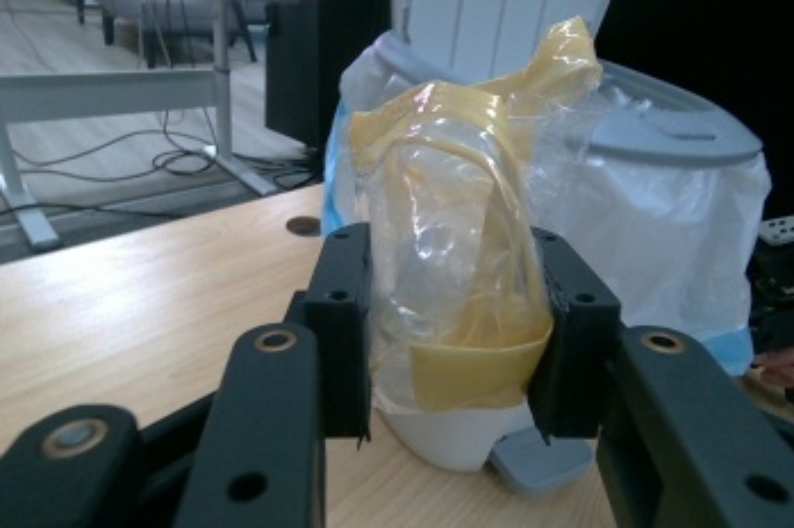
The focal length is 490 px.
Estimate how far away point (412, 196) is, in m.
0.097
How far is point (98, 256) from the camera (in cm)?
46.4
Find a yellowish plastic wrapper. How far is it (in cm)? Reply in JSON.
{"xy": [460, 322], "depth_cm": 9.0}
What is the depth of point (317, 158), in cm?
229.7
